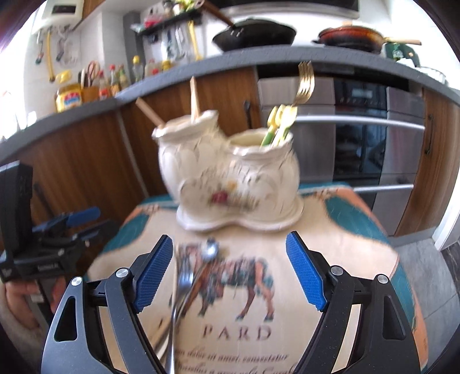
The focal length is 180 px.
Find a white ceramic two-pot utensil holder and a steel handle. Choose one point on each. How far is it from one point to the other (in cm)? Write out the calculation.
White ceramic two-pot utensil holder: at (222, 181), depth ≈ 19.3 cm
Steel handle: at (334, 118), depth ≈ 34.7 cm
Gap in the image plane ≈ 30.4 cm
Depth gap = 34.7 - 19.3 = 15.4 cm
Total distance = sqrt(gap in the image plane^2 + depth gap^2) = sqrt(30.4^2 + 15.4^2) = 34.1 cm
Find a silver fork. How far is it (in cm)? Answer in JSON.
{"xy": [186, 272], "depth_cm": 19.0}
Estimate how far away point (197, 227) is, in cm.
22.7
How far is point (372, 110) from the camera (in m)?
0.334
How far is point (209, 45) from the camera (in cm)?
75.0
